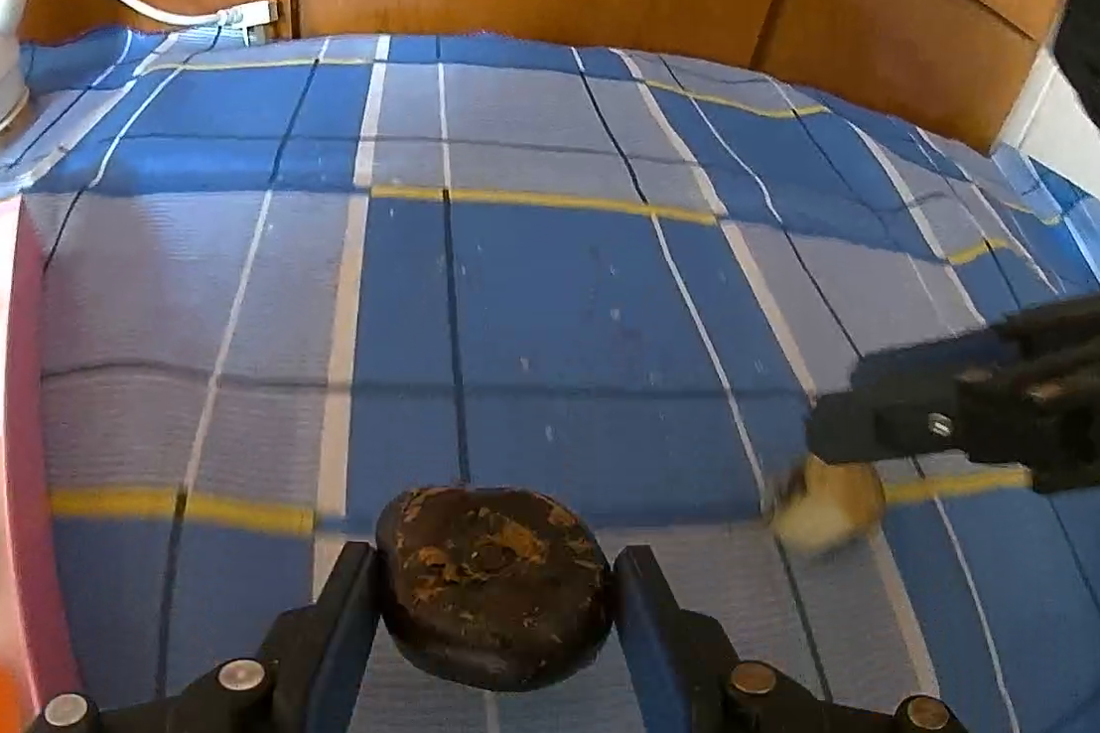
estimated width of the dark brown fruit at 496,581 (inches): 1.6
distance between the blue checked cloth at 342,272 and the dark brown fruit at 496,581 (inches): 5.9
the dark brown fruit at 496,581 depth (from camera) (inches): 4.1
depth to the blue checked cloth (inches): 8.6
